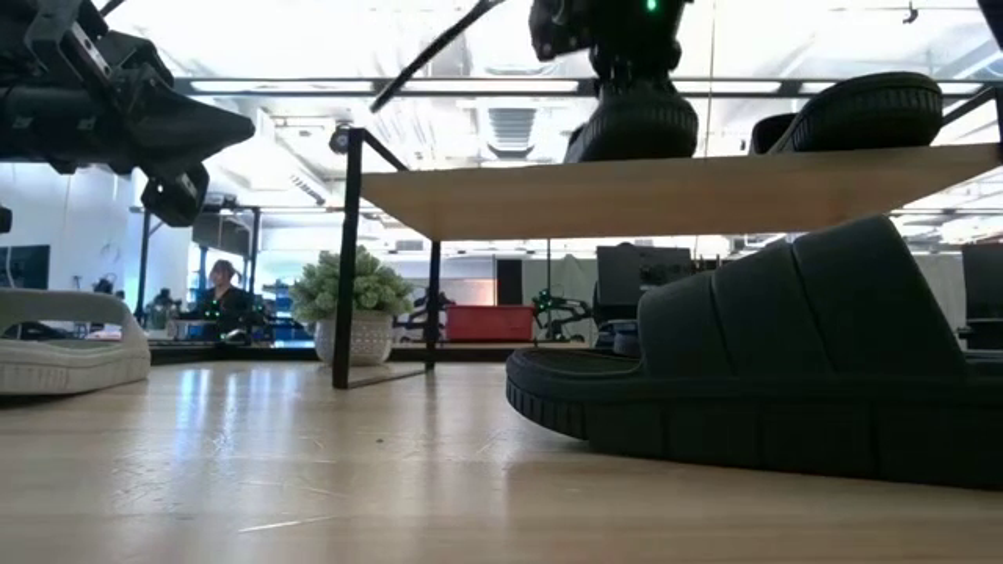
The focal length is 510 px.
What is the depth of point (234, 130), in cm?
39.2
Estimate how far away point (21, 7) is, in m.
0.379
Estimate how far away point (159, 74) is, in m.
0.432
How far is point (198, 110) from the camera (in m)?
0.387
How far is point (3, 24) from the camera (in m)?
0.371
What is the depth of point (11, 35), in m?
0.374
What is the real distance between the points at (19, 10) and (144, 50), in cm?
7.9
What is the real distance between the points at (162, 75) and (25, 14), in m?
0.089
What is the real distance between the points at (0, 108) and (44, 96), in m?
0.029
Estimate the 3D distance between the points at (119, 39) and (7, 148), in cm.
11.4
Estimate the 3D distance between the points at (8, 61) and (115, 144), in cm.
9.2
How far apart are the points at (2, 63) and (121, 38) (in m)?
0.079
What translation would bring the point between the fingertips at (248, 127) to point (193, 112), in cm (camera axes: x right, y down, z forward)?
-3.4, -0.7, -1.5
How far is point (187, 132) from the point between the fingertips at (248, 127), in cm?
4.2
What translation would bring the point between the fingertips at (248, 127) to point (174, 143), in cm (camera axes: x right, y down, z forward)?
-4.5, 1.8, -2.1
